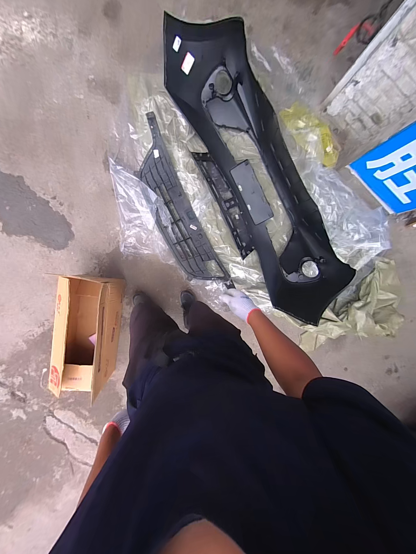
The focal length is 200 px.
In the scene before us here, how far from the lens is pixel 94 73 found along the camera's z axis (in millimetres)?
1255

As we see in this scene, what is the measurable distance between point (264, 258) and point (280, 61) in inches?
52.28

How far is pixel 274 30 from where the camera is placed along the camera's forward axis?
4.432ft

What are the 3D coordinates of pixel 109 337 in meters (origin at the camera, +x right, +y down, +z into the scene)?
(-0.603, 0.373, 1.247)

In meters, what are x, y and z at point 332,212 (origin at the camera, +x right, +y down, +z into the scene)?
(0.980, -0.509, 1.598)

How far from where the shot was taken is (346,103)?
1.313 m

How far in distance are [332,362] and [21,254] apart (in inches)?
94.21

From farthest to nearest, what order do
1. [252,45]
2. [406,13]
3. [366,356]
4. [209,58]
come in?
[366,356] > [252,45] > [209,58] > [406,13]

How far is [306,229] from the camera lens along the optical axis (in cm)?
147.1

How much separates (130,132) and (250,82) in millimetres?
783

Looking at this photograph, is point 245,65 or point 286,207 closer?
point 245,65

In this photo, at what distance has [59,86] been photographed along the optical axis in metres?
1.227

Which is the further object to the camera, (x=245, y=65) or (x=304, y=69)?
(x=304, y=69)

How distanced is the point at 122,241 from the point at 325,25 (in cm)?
203.5

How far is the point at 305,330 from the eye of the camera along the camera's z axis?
1600 millimetres

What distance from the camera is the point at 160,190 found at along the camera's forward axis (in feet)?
4.554

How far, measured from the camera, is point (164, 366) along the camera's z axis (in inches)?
19.06

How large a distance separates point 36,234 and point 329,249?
75.08 inches

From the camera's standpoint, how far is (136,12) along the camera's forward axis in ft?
4.011

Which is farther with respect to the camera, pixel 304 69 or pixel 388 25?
pixel 304 69

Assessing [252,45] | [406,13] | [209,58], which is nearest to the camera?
[406,13]

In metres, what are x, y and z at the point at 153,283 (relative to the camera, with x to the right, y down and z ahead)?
(-0.387, 0.049, 1.444)

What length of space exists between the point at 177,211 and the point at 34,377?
1.492 m
